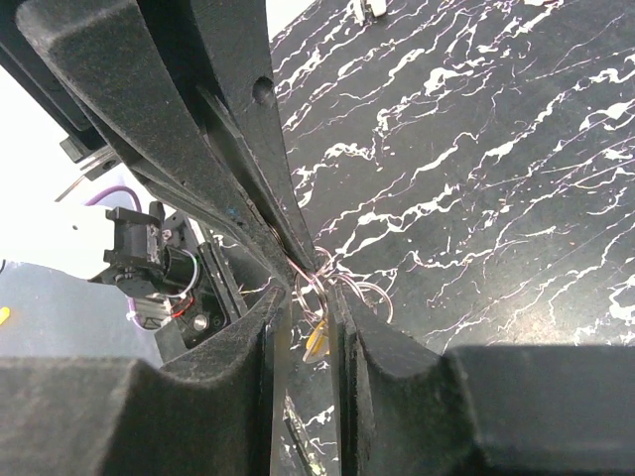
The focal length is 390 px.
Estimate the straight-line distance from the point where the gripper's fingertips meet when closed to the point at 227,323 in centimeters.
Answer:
36.2

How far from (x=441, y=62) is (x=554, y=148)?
0.570ft

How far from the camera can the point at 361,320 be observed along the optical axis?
102mm

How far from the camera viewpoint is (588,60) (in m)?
0.409

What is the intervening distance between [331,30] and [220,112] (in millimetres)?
525

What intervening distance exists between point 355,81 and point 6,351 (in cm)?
71.1

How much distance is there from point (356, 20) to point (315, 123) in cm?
16.8

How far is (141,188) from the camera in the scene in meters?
0.630

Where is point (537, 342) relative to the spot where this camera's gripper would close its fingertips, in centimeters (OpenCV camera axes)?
(20.8, 7.5, 20.4)

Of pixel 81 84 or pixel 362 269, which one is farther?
pixel 362 269

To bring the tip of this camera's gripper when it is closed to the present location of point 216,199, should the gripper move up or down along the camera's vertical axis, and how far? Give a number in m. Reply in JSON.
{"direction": "up", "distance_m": 0.030}

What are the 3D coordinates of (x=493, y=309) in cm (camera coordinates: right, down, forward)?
(17.0, 6.6, 37.6)

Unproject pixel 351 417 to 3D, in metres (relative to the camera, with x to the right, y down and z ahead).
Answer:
(0.008, 0.042, 0.093)

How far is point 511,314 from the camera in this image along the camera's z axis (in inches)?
14.49

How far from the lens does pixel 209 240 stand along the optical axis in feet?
1.746

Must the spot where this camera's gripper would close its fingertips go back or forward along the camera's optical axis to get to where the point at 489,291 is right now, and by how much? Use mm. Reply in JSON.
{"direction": "forward", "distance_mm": 233}

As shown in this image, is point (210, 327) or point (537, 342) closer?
point (537, 342)

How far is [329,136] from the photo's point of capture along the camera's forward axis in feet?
1.675

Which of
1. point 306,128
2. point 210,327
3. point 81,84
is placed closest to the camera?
point 81,84

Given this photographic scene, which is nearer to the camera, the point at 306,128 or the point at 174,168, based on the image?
the point at 174,168

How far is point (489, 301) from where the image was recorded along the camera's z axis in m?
0.379

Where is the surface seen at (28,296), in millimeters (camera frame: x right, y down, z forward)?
(-503, 94, 669)

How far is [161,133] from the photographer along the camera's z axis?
105mm

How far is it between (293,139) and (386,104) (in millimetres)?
132

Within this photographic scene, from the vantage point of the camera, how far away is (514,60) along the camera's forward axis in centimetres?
44.1

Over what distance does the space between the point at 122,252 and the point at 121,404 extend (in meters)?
0.411

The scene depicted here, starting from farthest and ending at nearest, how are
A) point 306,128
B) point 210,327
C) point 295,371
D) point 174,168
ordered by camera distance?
point 306,128
point 210,327
point 295,371
point 174,168
